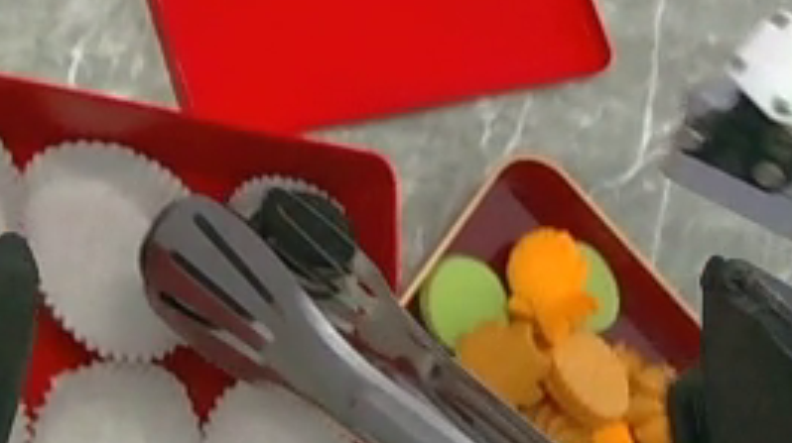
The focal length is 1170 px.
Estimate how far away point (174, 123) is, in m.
0.418
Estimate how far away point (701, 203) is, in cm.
63.7
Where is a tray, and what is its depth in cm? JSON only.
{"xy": [34, 114], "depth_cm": 40.8}
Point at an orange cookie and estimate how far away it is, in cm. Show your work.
Position in the image: (588, 376)
Opposite edges: (555, 346), (624, 415)
Apparent span = sqrt((624 - 555)**2 + (415 - 346)**2) = 98 px
Actual span ~ 4.3 cm
Depth = focal length * actual span / apparent span = 1170 * 4.3 / 98 = 51.3 cm
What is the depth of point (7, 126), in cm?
41.1
